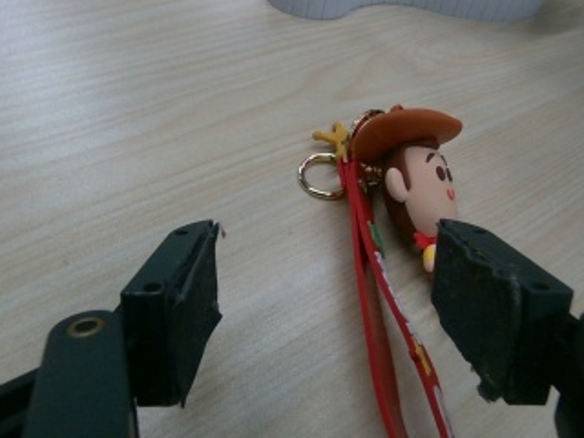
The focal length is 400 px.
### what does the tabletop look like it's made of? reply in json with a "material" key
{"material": "wood or wood-look laminate"}

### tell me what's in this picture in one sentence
a dark two-fingered gripper is over a light wood-grain surface, near a cartoon cowboy head charm with a brown hat, a gold ring and a red strap.

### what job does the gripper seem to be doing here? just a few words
reaching for a keychain

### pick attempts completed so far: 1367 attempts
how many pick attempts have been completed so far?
1367 attempts have been completed so far.

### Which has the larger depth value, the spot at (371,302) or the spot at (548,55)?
the spot at (548,55)

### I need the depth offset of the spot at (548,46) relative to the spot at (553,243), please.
11.0 cm

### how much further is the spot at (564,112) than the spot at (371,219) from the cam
7.7 cm

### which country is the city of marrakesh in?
marrakesh is in morocco.

